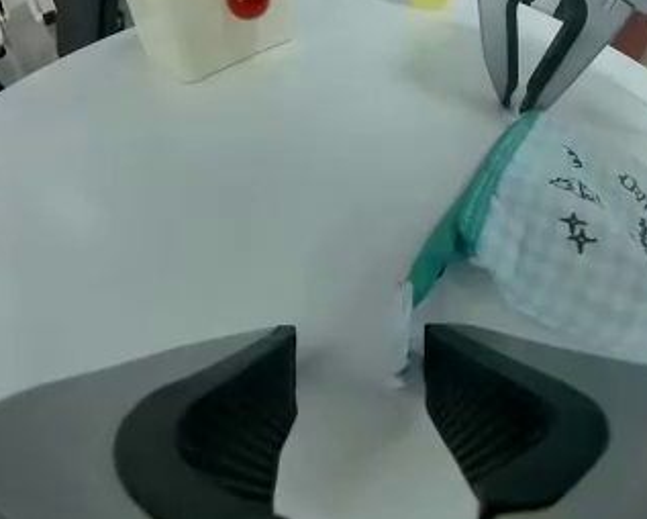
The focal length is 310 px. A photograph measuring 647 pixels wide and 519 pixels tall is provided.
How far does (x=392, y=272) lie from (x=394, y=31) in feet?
0.831

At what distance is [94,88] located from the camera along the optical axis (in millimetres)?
202

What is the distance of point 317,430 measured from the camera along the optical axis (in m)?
0.108

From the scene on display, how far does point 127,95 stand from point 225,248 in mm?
168

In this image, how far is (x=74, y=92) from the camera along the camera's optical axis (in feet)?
0.658

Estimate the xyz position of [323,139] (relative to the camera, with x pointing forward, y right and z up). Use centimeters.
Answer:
(17.1, -0.1, 6.9)

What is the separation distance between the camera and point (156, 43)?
18.9cm

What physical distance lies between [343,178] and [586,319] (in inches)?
5.20

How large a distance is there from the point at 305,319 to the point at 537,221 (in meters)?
0.110

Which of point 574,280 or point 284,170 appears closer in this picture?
point 574,280

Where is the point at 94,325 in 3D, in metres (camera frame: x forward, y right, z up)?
(0.123, -0.099, -0.033)

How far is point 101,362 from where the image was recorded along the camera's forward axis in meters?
0.117

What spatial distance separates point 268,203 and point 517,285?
12.0cm

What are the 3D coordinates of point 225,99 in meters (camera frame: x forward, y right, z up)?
(0.190, -0.071, 0.108)

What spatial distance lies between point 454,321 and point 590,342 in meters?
0.060

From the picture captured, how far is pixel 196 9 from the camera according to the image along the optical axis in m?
0.153

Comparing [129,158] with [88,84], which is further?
[88,84]

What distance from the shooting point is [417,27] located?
0.806 feet

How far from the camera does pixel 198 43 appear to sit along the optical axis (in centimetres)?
17.5

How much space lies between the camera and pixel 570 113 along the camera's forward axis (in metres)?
0.184

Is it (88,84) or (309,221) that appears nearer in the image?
(309,221)
